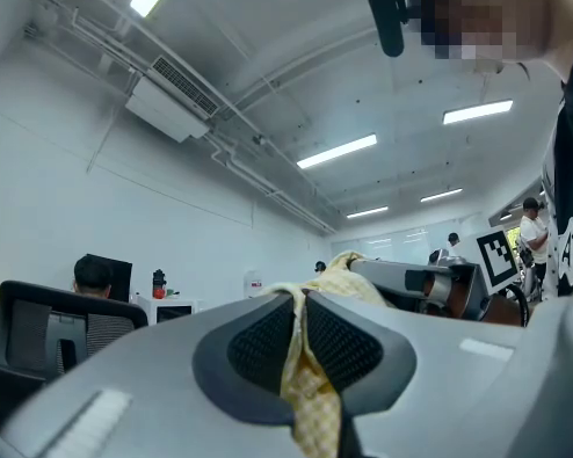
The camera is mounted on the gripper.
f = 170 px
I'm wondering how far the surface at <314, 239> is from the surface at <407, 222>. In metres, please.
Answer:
About 3.029 m apart.
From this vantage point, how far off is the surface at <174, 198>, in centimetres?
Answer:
Maybe 211.0 cm.
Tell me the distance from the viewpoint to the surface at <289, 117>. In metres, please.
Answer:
It's about 2.547 m away.
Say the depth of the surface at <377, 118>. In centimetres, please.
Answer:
I'd say 249.2 cm.
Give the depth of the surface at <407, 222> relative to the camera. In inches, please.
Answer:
184.9 in or so.
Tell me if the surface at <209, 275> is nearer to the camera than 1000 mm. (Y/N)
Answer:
N
